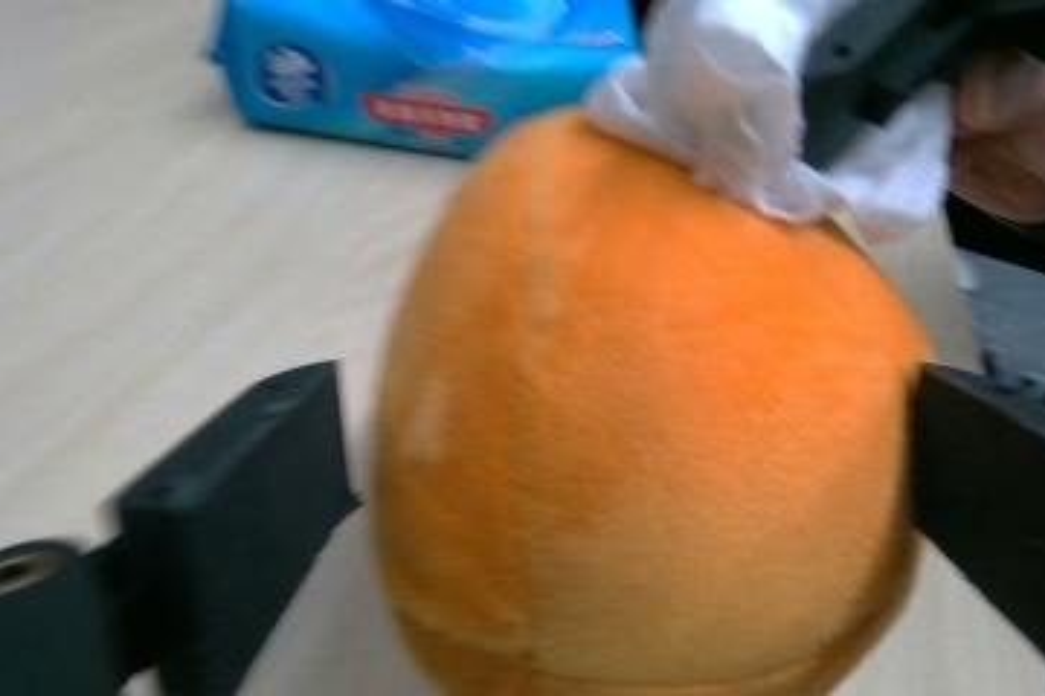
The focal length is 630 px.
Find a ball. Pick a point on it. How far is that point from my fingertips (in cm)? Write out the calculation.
Where the fingertips would meet: pixel (619, 390), depth: about 11.4 cm
Ball: pixel (634, 436), depth: about 8.0 cm
Forward = object depth - fingertip depth = 8.0 - 11.4 = -3.4 cm
Right of the fingertips: about -0.1 cm
Down from the fingertips: about 0.4 cm
Straight-line distance = sqrt(forward^2 + right^2 + down^2) = sqrt((-3.4)^2 + (-0.1)^2 + 0.4^2) = 3.4 cm
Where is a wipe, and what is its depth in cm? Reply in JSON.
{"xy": [741, 100], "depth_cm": 8.6}
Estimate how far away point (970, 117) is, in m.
0.142
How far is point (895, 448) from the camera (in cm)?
8.5
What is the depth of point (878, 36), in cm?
9.6
